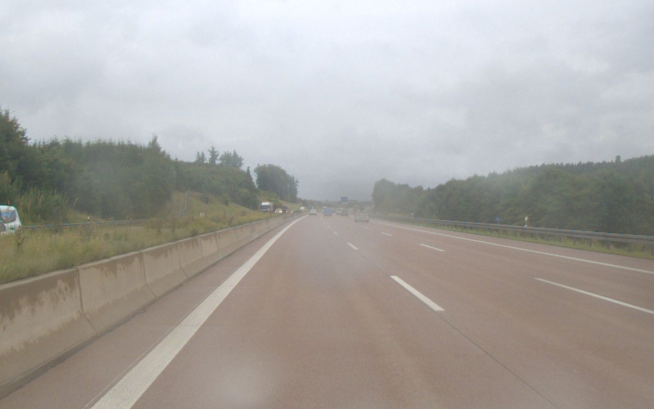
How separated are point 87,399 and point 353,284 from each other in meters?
9.67

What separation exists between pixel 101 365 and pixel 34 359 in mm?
661

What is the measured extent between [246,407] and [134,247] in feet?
22.5

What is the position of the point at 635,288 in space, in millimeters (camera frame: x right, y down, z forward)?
(6478, 1686, 15507)

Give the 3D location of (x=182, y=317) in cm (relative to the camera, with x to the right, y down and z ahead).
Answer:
(-203, 152, 1033)

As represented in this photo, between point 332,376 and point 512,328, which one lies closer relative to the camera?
point 332,376

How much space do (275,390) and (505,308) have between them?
658 cm

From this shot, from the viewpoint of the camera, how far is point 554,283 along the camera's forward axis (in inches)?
640

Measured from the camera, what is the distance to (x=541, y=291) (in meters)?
14.4

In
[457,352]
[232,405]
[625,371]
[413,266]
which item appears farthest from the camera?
[413,266]

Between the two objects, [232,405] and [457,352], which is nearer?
[232,405]

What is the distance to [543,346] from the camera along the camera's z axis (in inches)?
340

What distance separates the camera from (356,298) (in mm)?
12882

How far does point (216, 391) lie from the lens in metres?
6.24

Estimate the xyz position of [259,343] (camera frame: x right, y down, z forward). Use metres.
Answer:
(-0.78, 1.53, 8.50)

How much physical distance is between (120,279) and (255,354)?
3.22m

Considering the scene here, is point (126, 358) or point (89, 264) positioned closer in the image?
point (126, 358)

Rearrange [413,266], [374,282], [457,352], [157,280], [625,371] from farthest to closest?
[413,266], [374,282], [157,280], [457,352], [625,371]

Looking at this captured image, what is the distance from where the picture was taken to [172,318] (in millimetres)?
10085

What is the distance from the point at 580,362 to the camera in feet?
25.2

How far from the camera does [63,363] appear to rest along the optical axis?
7117 mm

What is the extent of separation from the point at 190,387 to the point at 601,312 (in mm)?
7517

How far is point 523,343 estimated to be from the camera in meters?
8.64
